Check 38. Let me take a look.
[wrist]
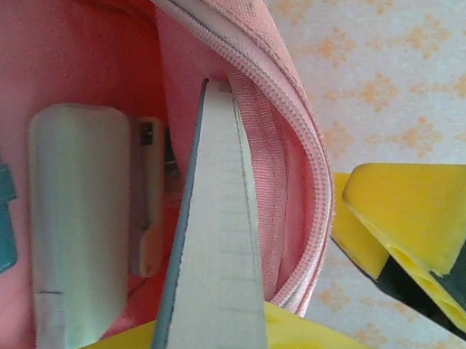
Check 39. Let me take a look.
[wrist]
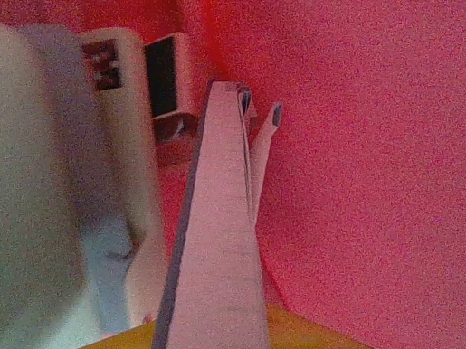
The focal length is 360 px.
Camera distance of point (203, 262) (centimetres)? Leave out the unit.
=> 6.1
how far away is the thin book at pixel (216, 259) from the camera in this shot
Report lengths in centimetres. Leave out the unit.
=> 6.2
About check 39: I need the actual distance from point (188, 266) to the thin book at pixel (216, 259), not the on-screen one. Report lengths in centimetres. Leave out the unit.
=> 0.5
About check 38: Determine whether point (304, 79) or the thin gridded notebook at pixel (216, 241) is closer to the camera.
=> thin gridded notebook at pixel (216, 241)
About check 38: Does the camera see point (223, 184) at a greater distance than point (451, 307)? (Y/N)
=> N
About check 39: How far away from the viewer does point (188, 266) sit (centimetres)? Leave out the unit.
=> 6.0
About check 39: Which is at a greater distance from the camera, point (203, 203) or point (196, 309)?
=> point (203, 203)
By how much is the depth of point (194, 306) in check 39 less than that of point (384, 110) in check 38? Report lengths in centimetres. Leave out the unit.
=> 50.2
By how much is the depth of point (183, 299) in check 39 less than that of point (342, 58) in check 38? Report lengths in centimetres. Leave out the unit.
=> 50.3
